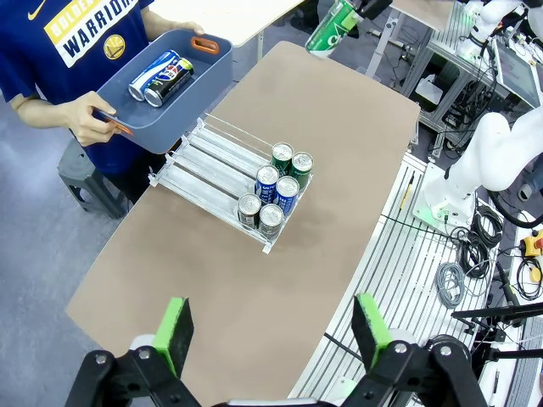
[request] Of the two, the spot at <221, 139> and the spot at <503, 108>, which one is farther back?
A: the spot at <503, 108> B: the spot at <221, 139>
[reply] A
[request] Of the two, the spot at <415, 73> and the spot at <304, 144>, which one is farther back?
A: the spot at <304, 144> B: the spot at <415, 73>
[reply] B
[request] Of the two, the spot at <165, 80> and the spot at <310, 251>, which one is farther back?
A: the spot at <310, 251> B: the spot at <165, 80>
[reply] A
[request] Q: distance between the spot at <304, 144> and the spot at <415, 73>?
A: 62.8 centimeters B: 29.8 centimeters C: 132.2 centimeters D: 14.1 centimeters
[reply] C
